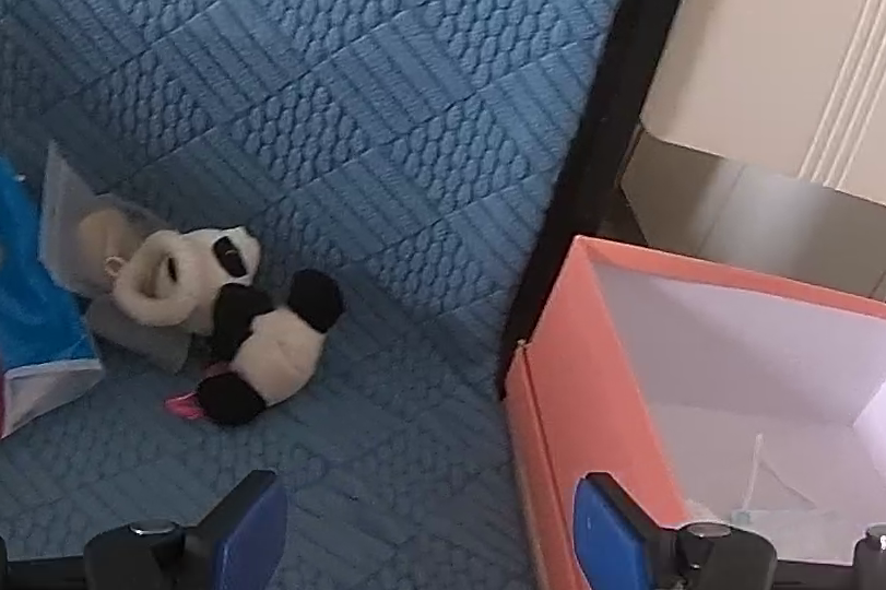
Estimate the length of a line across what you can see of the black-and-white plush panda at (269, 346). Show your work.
Real size ~ 6.0 cm
Edge pixels: (211, 335), (319, 357)
Size in the image = sqrt((319 - 211)**2 + (357 - 335)**2) = 110 px
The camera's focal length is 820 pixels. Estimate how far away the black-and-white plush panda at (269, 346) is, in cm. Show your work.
Depth = focal length * real size / size in the image = 820 * 6.0 / 110 = 44.7 cm
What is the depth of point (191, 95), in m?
0.427
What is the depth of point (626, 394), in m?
0.372
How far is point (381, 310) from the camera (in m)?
0.513
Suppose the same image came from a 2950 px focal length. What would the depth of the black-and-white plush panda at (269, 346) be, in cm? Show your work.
Depth = focal length * real size / size in the image = 2950 * 6.0 / 110 = 160.9 cm
